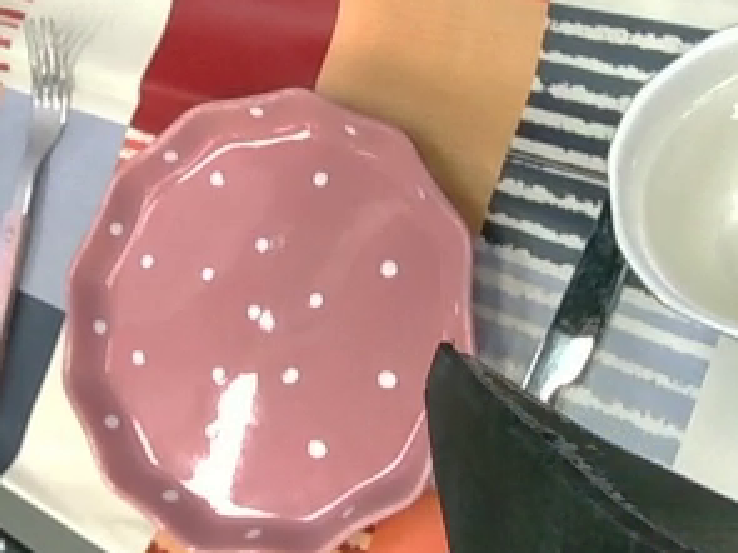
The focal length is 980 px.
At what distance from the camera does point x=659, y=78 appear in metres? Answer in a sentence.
Seen from the camera, point x=659, y=78 lies at a depth of 0.270 metres.
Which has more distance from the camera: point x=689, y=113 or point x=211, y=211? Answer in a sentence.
Of the pair point x=211, y=211 and point x=689, y=113, the one farther out is point x=211, y=211.
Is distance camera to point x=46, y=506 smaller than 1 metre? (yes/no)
yes
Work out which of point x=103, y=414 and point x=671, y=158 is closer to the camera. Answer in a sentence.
Between point x=103, y=414 and point x=671, y=158, the one closer to the camera is point x=671, y=158.
